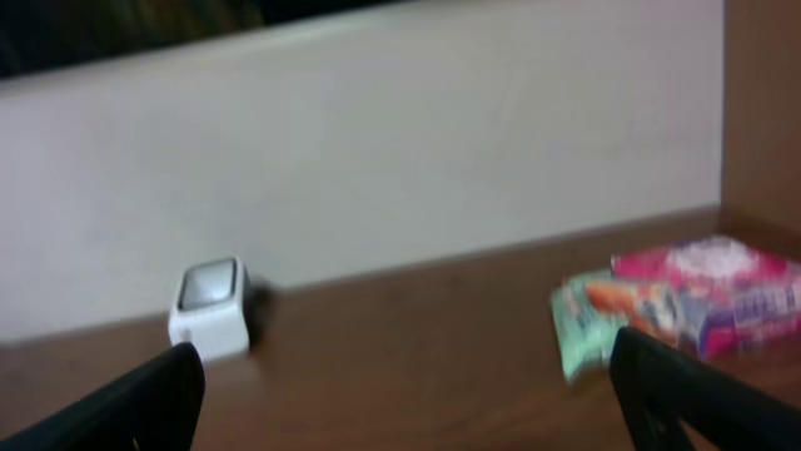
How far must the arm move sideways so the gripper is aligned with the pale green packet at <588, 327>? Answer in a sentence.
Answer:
Centering the tool tip on the pale green packet at <588, 327> calls for a sideways translation of 17.8 cm right.
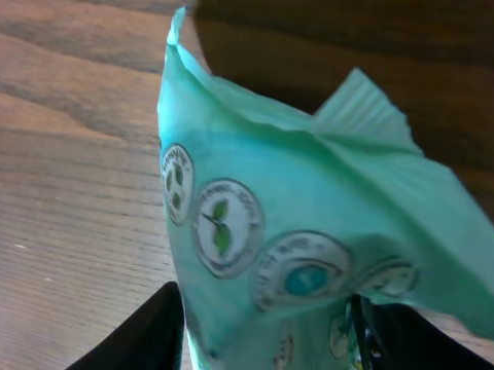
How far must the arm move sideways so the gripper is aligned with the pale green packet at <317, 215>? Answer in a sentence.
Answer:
Centering the tool tip on the pale green packet at <317, 215> calls for a sideways translation of 1.2 cm right.
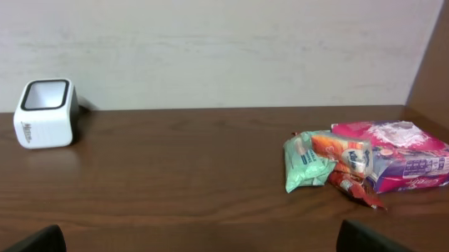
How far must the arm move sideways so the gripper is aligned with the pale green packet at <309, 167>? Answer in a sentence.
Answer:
Centering the tool tip on the pale green packet at <309, 167> calls for a sideways translation of 15.3 cm right.
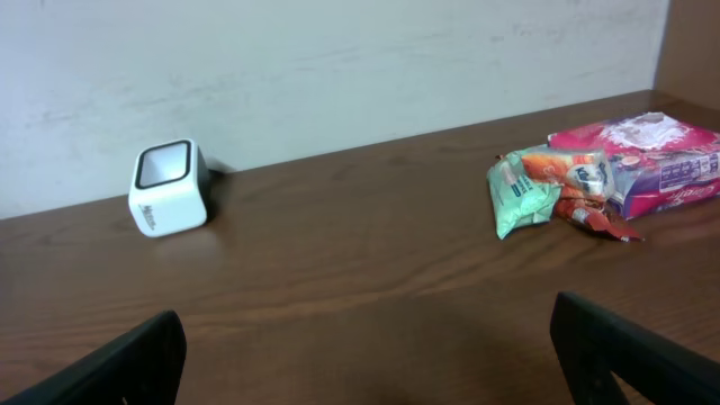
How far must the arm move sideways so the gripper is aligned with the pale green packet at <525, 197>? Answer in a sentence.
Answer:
Centering the tool tip on the pale green packet at <525, 197> calls for a sideways translation of 16.6 cm right.
